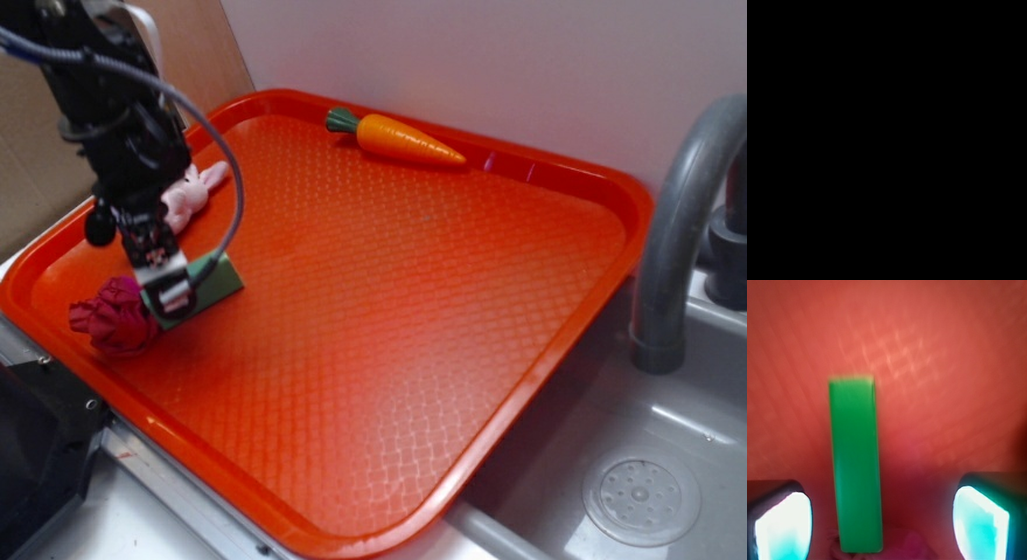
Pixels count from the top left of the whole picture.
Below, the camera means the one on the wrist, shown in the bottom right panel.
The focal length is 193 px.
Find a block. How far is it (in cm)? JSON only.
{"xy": [855, 467], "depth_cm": 7.8}
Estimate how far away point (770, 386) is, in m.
0.093
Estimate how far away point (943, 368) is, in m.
0.094
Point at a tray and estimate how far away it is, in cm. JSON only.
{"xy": [959, 368], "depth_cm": 9.4}
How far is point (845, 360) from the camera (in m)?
0.093
